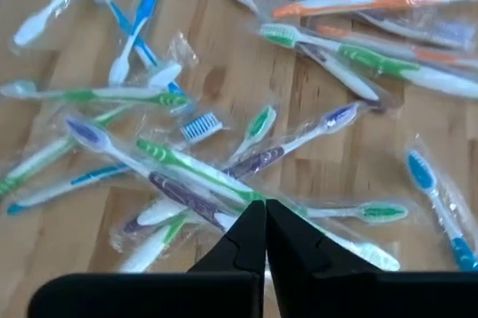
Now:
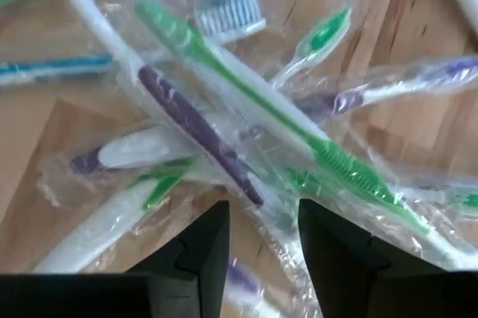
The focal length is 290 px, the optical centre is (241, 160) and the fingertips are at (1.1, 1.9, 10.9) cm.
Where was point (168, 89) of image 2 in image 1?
[162, 182]
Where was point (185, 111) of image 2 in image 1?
[174, 190]
